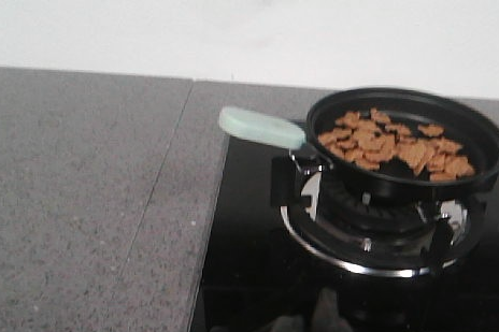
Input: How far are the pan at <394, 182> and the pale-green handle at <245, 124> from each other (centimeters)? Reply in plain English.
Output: The pan at <394, 182> and the pale-green handle at <245, 124> are 11.1 cm apart.
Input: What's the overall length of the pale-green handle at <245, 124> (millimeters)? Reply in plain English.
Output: Tip to tip, the pale-green handle at <245, 124> measures about 62 mm.
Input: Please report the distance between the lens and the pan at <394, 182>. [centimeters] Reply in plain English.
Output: The camera sees the pan at <394, 182> at a depth of 37.5 cm.
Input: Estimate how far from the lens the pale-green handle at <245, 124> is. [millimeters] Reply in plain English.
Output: Looking through the camera, the pale-green handle at <245, 124> is about 354 mm away.
